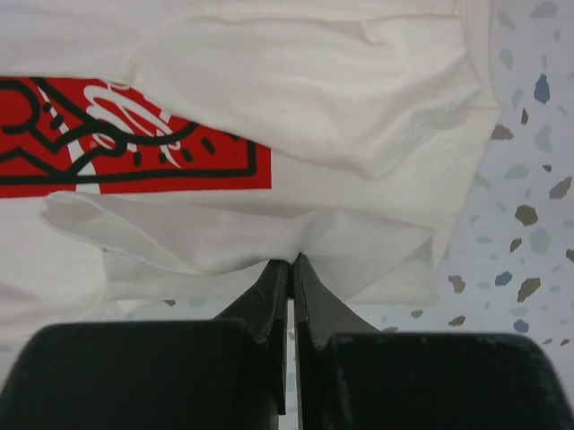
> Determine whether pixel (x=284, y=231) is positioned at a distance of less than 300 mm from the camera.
yes
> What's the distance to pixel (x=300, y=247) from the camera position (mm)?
150 mm
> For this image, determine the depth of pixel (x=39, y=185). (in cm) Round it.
27 cm
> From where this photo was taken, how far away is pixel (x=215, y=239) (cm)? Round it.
15 cm
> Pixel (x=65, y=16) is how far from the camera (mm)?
247 mm
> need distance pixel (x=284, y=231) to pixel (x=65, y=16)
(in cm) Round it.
24 cm
